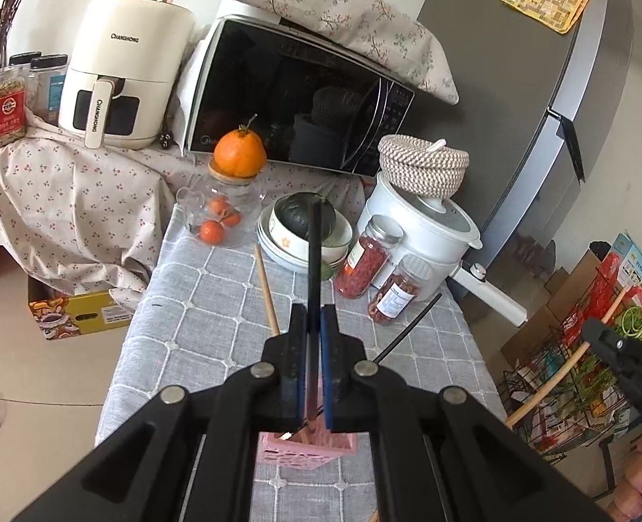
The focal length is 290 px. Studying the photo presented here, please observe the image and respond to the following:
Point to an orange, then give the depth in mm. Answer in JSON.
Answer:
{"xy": [238, 154], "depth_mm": 380}

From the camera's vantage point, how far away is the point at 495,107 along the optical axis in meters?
0.549

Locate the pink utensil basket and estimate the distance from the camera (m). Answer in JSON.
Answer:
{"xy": [304, 450], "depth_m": 0.203}

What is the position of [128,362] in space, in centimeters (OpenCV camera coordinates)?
(-22.1, 12.3, 26.5)

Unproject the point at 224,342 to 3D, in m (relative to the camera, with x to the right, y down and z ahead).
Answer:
(-0.121, 0.104, 0.341)

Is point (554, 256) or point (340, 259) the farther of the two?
point (554, 256)

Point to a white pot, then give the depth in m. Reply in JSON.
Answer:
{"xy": [424, 226], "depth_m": 0.438}

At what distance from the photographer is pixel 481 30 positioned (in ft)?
1.666

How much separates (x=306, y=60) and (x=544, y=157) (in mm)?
547

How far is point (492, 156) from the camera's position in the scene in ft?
1.912

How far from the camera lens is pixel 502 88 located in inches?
20.49

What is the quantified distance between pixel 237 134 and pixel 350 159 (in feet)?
1.010

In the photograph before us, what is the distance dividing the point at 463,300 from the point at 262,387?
0.760 metres

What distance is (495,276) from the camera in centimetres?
73.6

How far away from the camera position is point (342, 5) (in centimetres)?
33.8

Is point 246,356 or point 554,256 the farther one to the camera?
point 554,256

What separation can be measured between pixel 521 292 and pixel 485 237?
62.13 inches

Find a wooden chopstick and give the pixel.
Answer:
(266,290)

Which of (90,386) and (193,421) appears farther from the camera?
(90,386)

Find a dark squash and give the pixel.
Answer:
[302,226]

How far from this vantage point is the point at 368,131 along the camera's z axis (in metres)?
0.576

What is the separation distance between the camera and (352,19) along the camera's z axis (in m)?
0.361

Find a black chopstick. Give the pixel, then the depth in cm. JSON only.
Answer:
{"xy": [313, 254], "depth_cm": 13.5}
